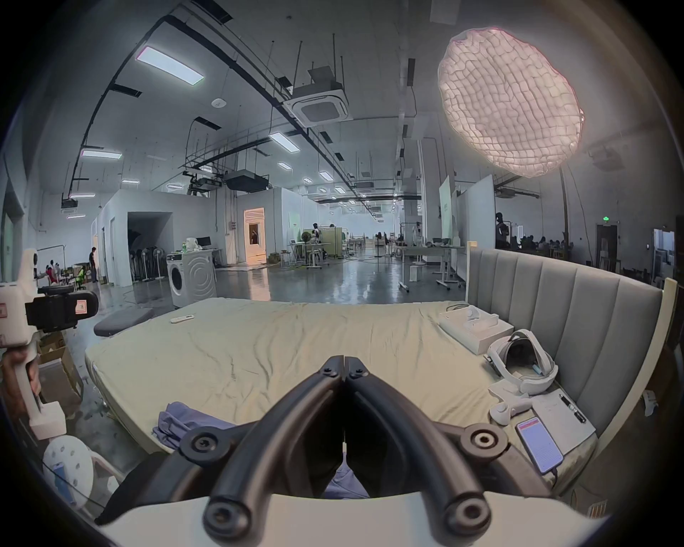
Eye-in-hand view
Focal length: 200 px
Q1. Report the point-to-point distance between the spot at pixel [346, 168] and the spot at pixel [463, 213]. [metres] Number only.
A1. 5.52

Q2. Give the depth of the spot at pixel [479, 237] relative to the camera. [metres] Number only.
A2. 2.73

Q3. Estimate the camera's range to the spot at pixel [311, 298]. [metres] Number only.
A3. 3.21

Q4. how far between the spot at pixel [311, 298] and the spot at pixel [308, 214]
[metres] Number only.
A4. 5.11

Q5. Depth reading at the spot at pixel [214, 193] in metres? Number only.
A5. 6.68

Q6. How far are the spot at pixel [241, 107] and the spot at pixel [214, 193] from each other in metres? Number only.
A6. 3.75

Q7. Need depth of the spot at pixel [463, 213] from the camera. [metres] Number only.
A7. 3.41

